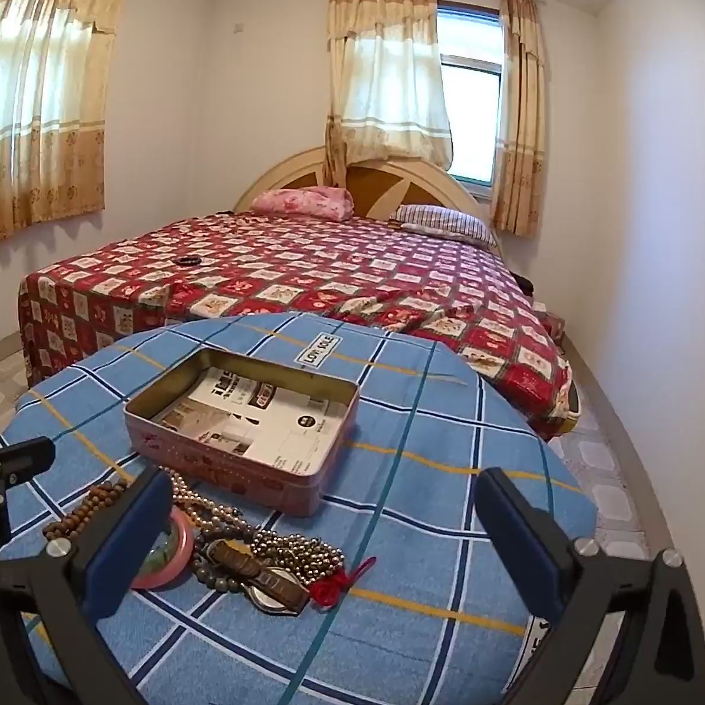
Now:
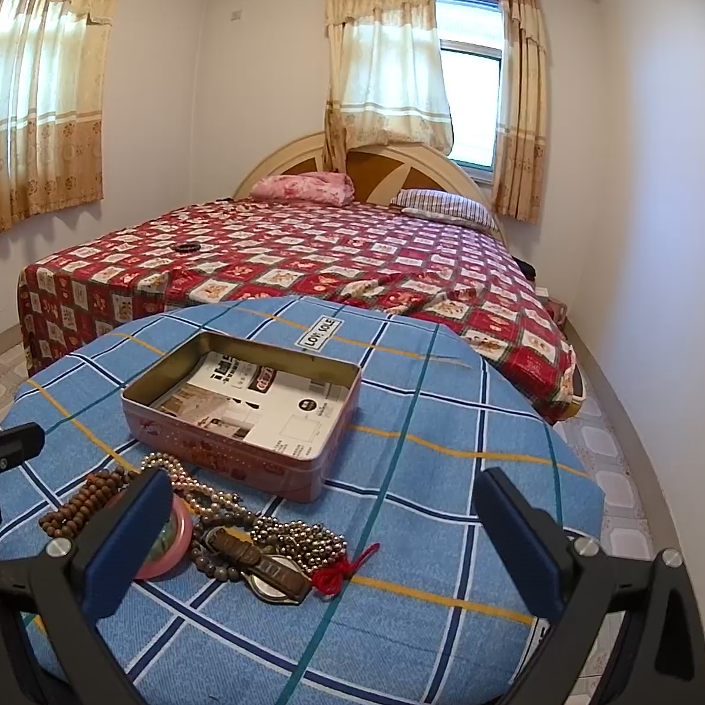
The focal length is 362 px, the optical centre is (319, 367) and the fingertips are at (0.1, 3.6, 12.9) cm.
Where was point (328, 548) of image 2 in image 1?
[325, 561]
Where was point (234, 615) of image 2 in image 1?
[234, 625]
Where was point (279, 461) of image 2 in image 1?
[278, 476]
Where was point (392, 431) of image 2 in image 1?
[389, 448]
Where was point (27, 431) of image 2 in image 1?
[36, 447]
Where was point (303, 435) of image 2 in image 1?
[301, 451]
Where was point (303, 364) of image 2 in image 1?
[302, 381]
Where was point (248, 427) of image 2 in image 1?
[248, 443]
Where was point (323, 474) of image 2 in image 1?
[322, 490]
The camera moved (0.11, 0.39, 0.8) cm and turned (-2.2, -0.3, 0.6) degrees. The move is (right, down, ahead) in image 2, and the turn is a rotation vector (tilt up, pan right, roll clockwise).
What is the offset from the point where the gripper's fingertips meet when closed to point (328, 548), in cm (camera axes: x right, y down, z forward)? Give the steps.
Match in image 1: (325, 561)
Lens distortion: too large to triangulate
Depth by eye: about 21.8 cm
Right of the camera: about 0.5 cm
Down from the camera: about 12.0 cm
From the fingertips = (right, down, depth) - fingertips = (0.5, 12.0, 21.8) - (0.1, 3.6, 12.9) = (0.4, 8.4, 8.9) cm
If I closed now, would that point be between the fingertips? no
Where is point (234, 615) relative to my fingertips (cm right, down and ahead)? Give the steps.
Match in image 1: (234, 625)
Lens distortion: too large to triangulate
Depth by eye: about 18.1 cm
Right of the camera: about -5.3 cm
Down from the camera: about 15.4 cm
From the fingertips = (right, down, depth) - fingertips = (-5.3, 15.4, 18.1) - (0.1, 3.6, 12.9) = (-5.4, 11.8, 5.2) cm
If I closed now, would that point be between the fingertips? no
